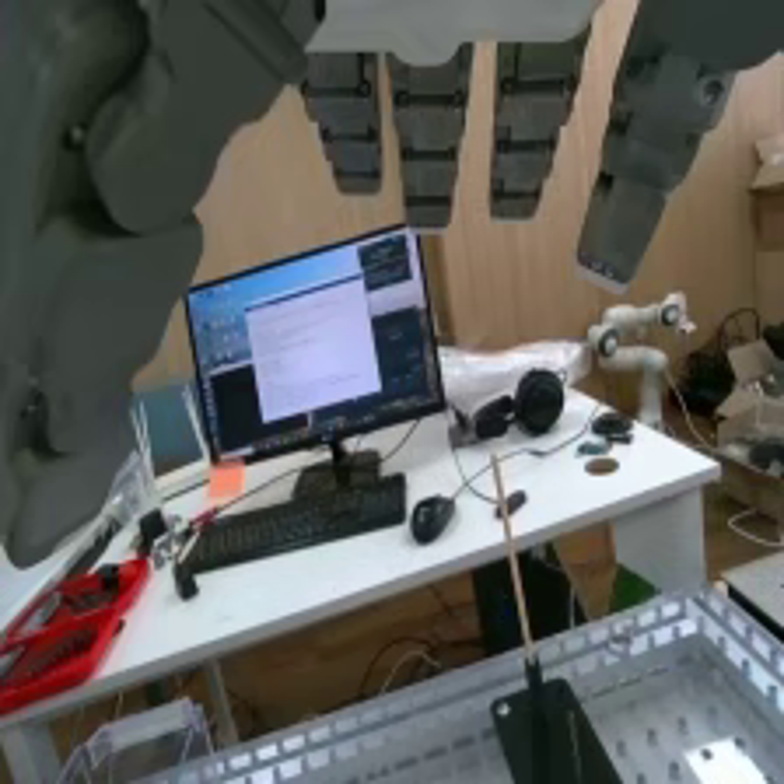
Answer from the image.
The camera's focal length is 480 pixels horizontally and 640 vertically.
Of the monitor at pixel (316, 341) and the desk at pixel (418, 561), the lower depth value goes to the desk.
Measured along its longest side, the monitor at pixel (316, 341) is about 51.9 cm.
